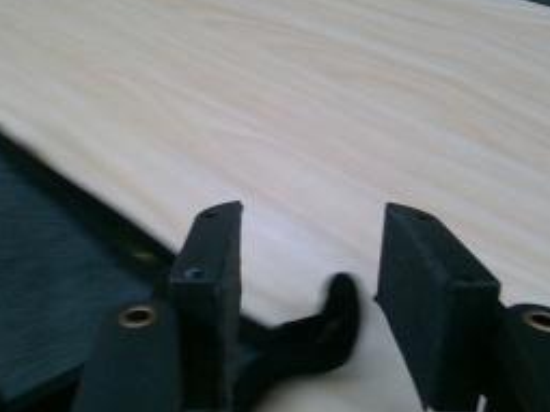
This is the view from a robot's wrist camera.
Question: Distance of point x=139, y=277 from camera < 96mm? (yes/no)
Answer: no

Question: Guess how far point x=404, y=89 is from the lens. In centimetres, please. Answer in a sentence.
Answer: The range from the camera to point x=404, y=89 is 24.0cm.

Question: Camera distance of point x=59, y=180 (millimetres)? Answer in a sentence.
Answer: Point x=59, y=180 lies at roughly 210mm from the camera.

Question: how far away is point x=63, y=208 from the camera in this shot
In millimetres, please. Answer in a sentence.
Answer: From the lens, point x=63, y=208 is about 198mm away.

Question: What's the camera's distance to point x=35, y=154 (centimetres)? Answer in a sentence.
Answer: Point x=35, y=154 lies at roughly 23.6cm from the camera.

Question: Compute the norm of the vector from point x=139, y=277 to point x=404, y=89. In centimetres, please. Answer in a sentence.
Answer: The real-world distance between point x=139, y=277 and point x=404, y=89 is approximately 15.8cm.

